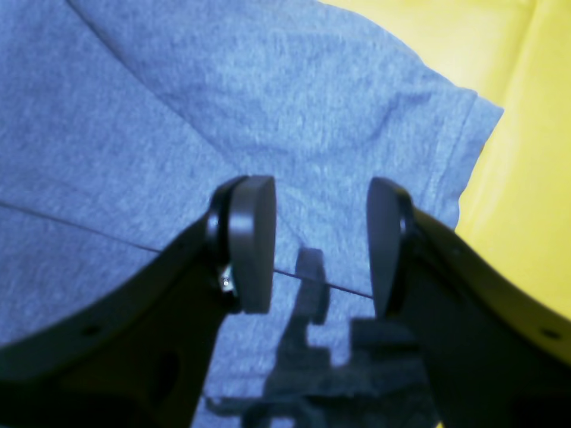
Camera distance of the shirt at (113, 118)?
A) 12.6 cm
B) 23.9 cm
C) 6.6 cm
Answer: B)
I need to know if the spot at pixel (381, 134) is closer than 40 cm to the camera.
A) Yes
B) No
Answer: A)
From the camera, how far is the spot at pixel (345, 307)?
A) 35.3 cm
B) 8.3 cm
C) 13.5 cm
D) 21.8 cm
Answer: D)
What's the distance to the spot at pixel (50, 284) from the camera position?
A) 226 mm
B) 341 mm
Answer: A)
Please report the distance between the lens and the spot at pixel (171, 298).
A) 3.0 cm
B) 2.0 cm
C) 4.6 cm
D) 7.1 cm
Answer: D)
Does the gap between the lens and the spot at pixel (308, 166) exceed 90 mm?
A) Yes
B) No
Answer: A)
